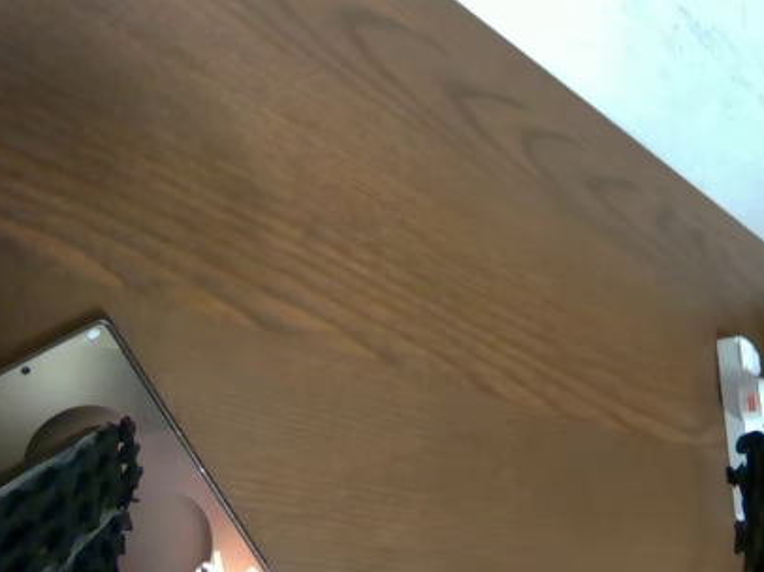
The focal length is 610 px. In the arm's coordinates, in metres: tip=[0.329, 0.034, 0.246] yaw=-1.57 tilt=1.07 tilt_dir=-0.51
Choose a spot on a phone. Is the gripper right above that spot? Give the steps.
Phone: pixel (66, 390)
Where the gripper would land: (60, 495)
Error right in the image ≈ -0.010 m
Error up in the image ≈ 0.043 m
Image right, in the arm's axes = (cos(yaw), sin(yaw)) = (cos(-1.57), sin(-1.57)) = (0.001, -1.000)
Image up, in the arm's axes = (-sin(yaw), cos(yaw)) = (1.000, 0.001)
Move = error right × image right + error up × image up = -0.010 × (0.001, -1.000) + 0.043 × (1.000, 0.001) = (0.043, 0.010) m
Target = tip + move = (0.329, 0.034) + (0.043, 0.010) = (0.372, 0.044) m
Distance to move = √(0.043² + 0.010²) = 0.044 m
Lined up (within 0.02 m)? 0.044 ≥ 0.02, so no
